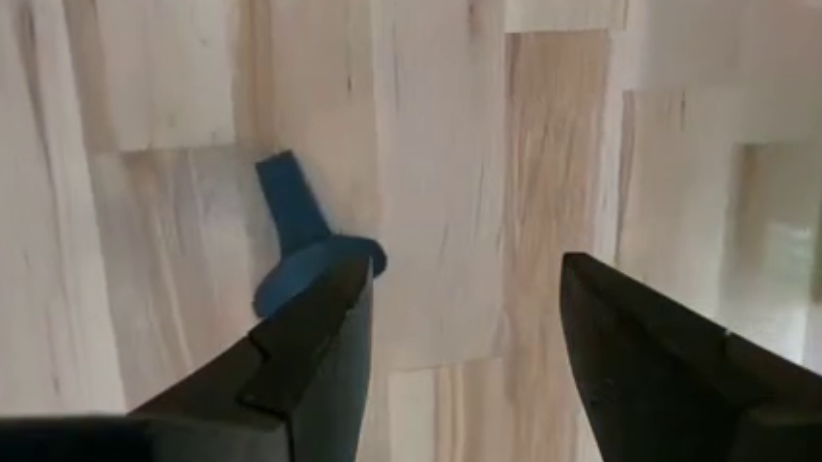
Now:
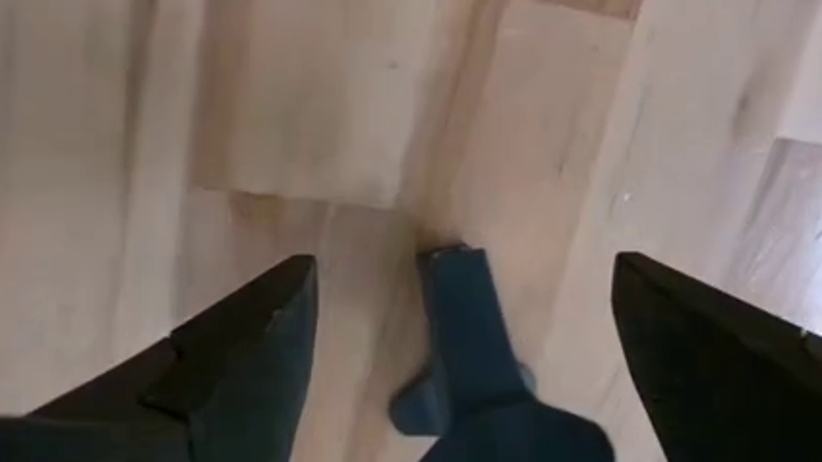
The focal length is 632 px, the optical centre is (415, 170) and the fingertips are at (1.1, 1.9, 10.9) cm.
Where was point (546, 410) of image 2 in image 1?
[340, 239]
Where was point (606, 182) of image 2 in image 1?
[386, 93]
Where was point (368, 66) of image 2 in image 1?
[188, 48]
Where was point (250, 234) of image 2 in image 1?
[141, 180]
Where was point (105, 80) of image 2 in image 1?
[15, 95]
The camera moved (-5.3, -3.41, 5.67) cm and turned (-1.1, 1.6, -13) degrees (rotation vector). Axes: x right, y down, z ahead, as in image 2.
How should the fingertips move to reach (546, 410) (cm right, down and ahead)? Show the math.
In image 1: (340, 239)
Lens distortion: small
Without the rotation = (340, 239) rotated by (1.1, -1.6, 13) degrees = (310, 206)
Parallax in x = 310 - 546 = -236 px
Pixels from centre = 310 - 415 = -105 px
Depth = (focal length × move right - pixels from centre × move ahead) / parallax = (632 × (-5.3) - (-105) × 5.67) / (-236) = (-3349.6 - (-595.35)) / (-236) = -2754.25 / (-236) = 11.7 cm
Right of the camera = (x - centre x) × depth / focal length = (546 - 415) × 11.7 / 632 = 2.4 cm
Down from the camera = (y - centre y) × depth / focal length = (410 - 170) × 11.7 / 632 = 4.4 cm
From the fingertips = (right, down, depth) - fingertips = (2.4, 4.4, 11.7) - (1.1, 1.9, 10.9) = (1.3, 2.5, 0.8) cm
Between the fingers? no
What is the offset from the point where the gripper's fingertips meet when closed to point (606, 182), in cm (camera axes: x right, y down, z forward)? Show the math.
In image 1: (386, 93)
Lens distortion: small
Without the rotation = (386, 93) rotated by (1.1, -1.6, 13) degrees = (388, 74)
Parallax in x = 388 - 606 = -218 px
Pixels from centre = 388 - 415 = -27 px
Depth = (focal length × move right - pixels from centre × move ahead) / parallax = (632 × (-5.3) - (-27) × 5.67) / (-218) = (-3349.6 - (-153.09)) / (-218) = -3196.51 / (-218) = 14.7 cm
Right of the camera = (x - centre x) × depth / focal length = (606 - 415) × 14.7 / 632 = 4.4 cm
Down from the camera = (y - centre y) × depth / focal length = (182 - 170) × 14.7 / 632 = 0.3 cm
From the fingertips = (right, down, depth) - fingertips = (4.4, 0.3, 14.7) - (1.1, 1.9, 10.9) = (3.3, -1.6, 3.8) cm
Between the fingers? no
